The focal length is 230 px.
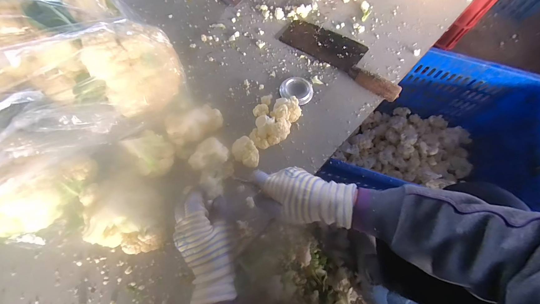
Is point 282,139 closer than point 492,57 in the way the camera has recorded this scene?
Yes

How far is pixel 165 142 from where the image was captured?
367 millimetres

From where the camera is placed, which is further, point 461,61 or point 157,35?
point 461,61

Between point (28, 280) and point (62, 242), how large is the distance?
61mm

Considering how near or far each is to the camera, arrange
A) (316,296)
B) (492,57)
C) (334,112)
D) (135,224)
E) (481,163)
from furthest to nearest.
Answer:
(492,57), (481,163), (316,296), (334,112), (135,224)

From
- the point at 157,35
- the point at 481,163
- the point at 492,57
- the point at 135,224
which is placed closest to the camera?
the point at 135,224

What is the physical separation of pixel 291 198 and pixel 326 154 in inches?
5.58

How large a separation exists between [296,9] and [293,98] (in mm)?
253

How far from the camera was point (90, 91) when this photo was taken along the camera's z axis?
1.028ft

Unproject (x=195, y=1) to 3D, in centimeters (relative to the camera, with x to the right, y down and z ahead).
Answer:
(-17.0, -34.5, 52.4)

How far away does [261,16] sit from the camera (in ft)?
1.682

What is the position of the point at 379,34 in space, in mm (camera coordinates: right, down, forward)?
(240, -258, 504)

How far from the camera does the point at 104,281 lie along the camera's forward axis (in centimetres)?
32.9

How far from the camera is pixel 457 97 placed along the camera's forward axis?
2.011ft

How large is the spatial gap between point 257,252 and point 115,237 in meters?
0.336

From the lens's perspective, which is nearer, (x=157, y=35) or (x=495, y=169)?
(x=157, y=35)

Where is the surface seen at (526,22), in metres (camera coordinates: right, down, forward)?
(1.016, -0.513, 0.907)

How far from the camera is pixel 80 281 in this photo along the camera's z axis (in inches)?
12.93

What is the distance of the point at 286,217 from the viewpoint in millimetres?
297

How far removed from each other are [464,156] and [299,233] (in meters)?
0.538

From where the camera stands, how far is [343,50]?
0.472 meters

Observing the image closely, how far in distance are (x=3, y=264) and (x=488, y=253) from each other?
23.93 inches

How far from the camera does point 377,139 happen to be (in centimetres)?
72.4
